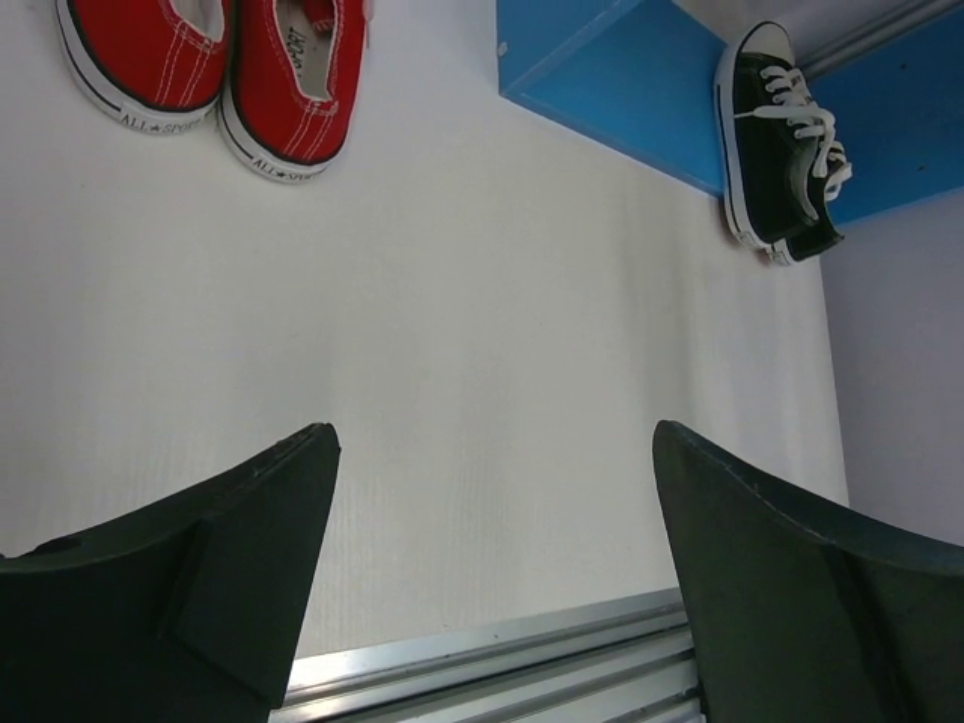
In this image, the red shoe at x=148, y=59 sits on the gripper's left.
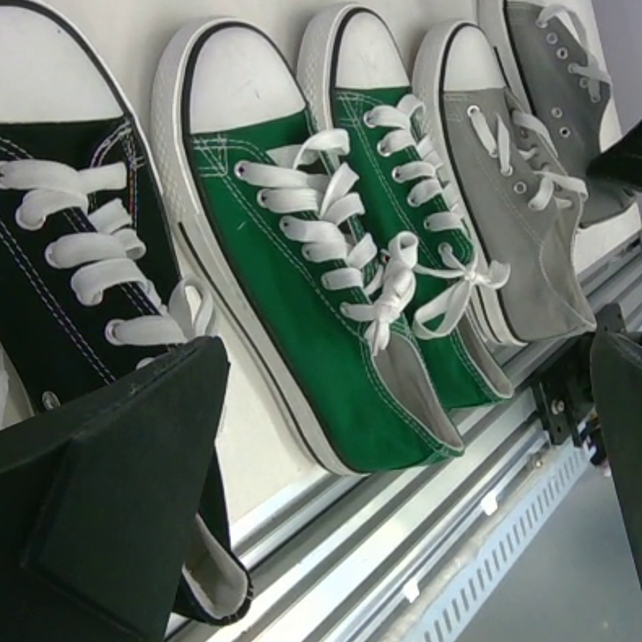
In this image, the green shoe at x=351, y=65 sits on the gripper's left.
